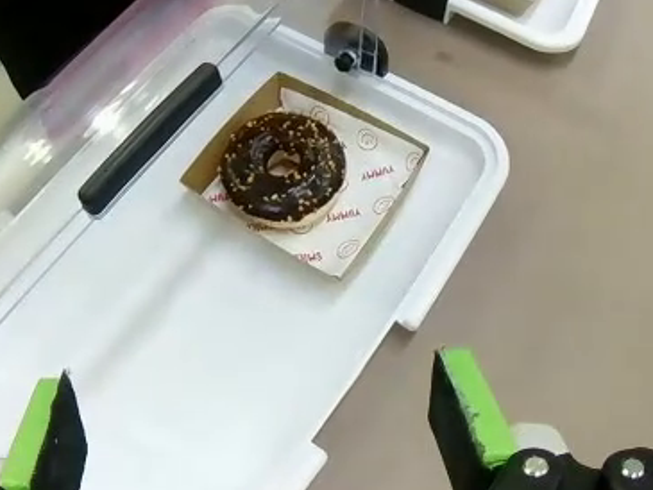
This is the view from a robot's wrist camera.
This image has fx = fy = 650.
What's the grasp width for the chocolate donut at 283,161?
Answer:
Around 0.091 meters across.
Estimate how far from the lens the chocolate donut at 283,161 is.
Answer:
Roughly 0.483 meters from the viewpoint.
